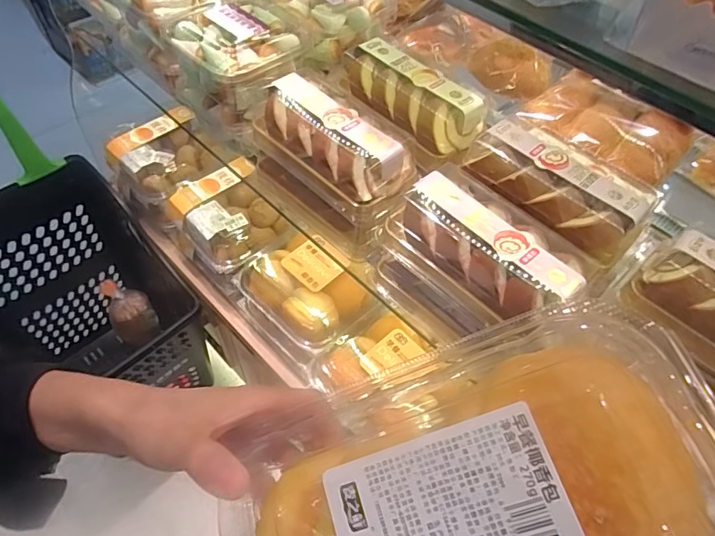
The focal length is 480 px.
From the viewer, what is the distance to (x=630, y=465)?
0.171 meters

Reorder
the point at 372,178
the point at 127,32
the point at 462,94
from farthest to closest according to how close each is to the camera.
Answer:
the point at 127,32 → the point at 462,94 → the point at 372,178

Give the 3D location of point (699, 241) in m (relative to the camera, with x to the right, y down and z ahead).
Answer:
(0.328, -0.026, 0.457)

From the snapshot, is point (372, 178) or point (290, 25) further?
point (290, 25)

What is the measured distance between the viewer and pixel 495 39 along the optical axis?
2.573ft

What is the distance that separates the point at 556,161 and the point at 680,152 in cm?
31.9

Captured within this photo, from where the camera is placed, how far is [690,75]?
0.307 meters

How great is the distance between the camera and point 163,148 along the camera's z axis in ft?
3.276

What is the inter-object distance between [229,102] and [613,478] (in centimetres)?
58.8

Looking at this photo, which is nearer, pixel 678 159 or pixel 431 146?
pixel 431 146

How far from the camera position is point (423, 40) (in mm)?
795

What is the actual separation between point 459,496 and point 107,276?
1324 mm

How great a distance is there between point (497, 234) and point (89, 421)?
1.159 feet

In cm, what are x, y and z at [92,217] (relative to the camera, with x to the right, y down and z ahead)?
(-65.1, -12.3, 117.1)

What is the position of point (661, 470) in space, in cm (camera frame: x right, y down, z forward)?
(11.0, 7.3, 17.2)

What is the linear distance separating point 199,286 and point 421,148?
628 mm

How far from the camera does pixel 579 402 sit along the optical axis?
7.18 inches

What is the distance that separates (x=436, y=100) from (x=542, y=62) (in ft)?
0.985

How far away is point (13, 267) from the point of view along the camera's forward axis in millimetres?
1102

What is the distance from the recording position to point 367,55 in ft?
2.005

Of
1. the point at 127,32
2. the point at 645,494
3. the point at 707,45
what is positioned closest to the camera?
the point at 645,494

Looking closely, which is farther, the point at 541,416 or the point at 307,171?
the point at 307,171

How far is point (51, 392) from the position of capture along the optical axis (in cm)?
28.2
